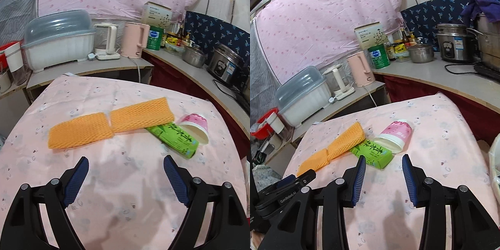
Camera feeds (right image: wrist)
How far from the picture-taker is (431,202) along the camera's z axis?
5.3 cm

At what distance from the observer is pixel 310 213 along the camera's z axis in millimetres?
51

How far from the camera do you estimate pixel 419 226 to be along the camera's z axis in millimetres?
136

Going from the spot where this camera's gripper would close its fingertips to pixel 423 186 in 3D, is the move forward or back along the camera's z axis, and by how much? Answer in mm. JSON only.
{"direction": "back", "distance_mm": 57}

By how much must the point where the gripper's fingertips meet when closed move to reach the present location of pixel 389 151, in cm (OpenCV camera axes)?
(2.1, 1.7, 13.2)

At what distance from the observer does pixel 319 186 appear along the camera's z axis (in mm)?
274

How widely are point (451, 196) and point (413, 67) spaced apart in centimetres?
73.5

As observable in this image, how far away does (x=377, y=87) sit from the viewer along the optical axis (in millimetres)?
723

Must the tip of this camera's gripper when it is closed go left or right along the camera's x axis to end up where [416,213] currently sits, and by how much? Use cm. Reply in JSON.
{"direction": "right", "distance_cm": 5.9}

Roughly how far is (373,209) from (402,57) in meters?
0.902

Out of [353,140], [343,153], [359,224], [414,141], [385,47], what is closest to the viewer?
[359,224]

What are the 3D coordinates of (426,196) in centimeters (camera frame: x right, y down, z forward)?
(3.3, 4.7, 6.3)

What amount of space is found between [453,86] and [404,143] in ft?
0.986

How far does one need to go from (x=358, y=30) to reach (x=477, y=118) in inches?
35.34

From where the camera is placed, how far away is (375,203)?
7.88 inches

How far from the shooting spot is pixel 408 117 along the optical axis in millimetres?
356

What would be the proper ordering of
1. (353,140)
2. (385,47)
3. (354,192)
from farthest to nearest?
(385,47) > (353,140) > (354,192)

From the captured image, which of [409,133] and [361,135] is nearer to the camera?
[409,133]

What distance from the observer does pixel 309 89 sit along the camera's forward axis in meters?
0.641

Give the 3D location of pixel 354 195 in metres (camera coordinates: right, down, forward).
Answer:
(-0.015, 0.047, 0.069)

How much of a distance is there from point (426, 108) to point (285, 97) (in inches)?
32.16

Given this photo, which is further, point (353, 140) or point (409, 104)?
point (409, 104)

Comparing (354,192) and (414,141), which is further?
(414,141)

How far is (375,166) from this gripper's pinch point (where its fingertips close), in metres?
0.133

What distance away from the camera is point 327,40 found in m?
0.708

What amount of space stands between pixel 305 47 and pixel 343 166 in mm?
902

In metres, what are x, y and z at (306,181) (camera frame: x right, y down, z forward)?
(-0.116, 0.092, 0.157)
